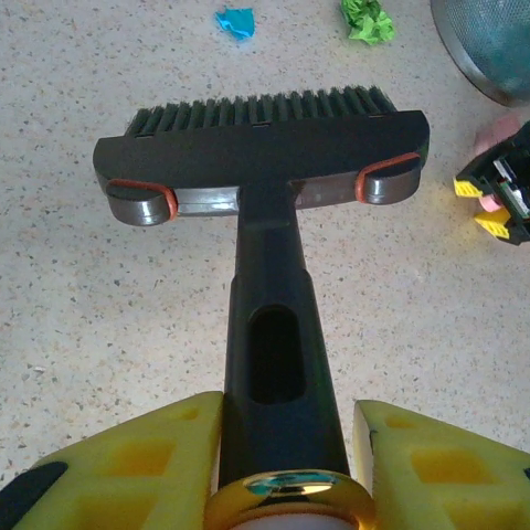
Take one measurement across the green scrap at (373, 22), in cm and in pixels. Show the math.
True span ≈ 4.6 cm
Opposite edges: (347, 22), (392, 22)
Apparent span = 392 - 347 = 45 px
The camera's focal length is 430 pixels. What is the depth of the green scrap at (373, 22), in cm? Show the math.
Depth = focal length × true span / apparent span = 430 × 4.6 / 45 = 44.0 cm
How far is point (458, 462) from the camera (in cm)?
7.0
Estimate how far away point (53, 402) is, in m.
0.246
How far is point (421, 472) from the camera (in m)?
0.069
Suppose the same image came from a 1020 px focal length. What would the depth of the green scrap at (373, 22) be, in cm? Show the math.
Depth = focal length × true span / apparent span = 1020 × 4.6 / 45 = 104.3 cm
